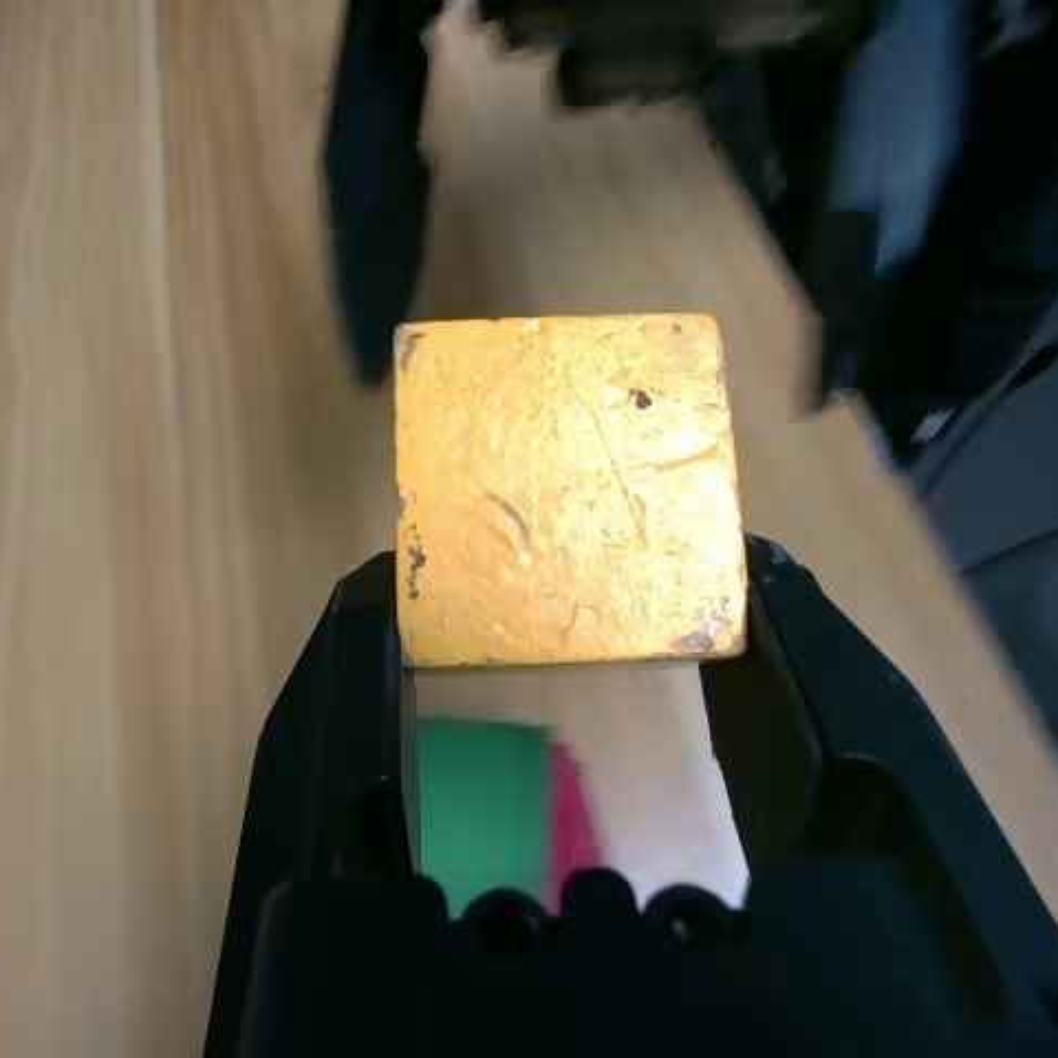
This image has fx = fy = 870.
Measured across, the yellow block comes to 0.041 metres.
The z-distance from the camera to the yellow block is 0.107 metres.
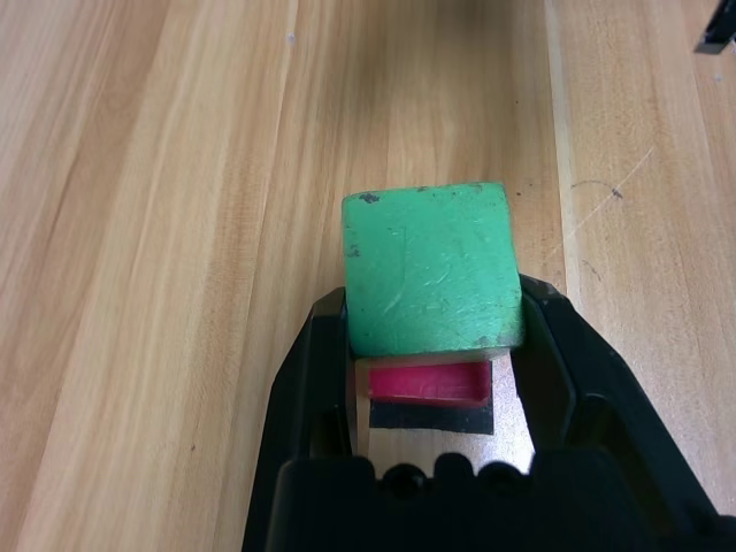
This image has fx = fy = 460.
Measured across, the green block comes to 0.041 metres.
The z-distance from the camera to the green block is 0.109 metres.
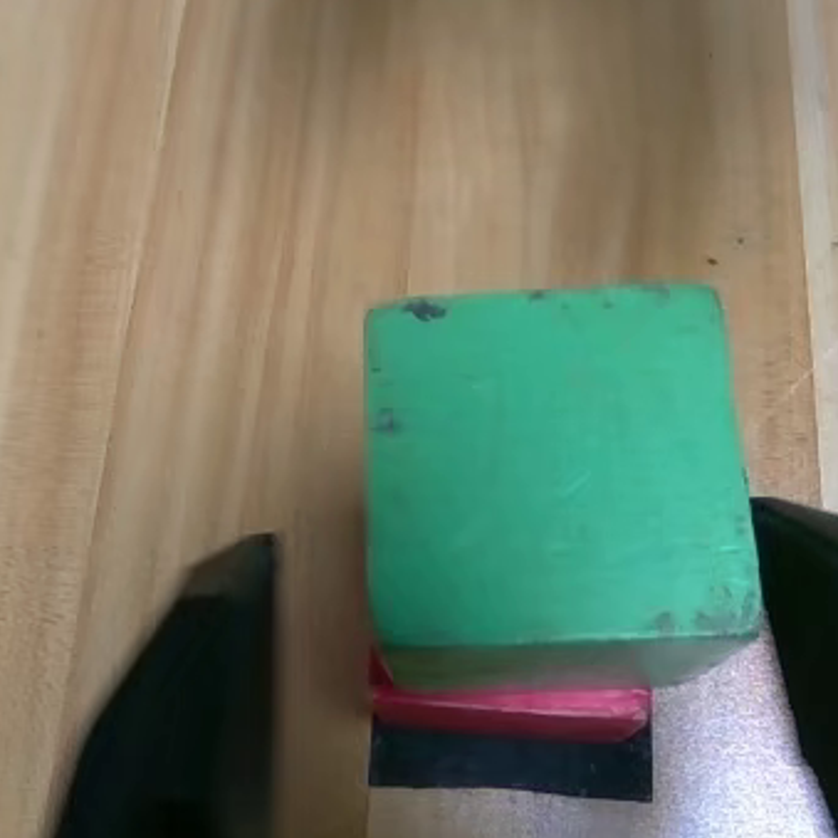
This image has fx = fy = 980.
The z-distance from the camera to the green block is 0.104 metres.
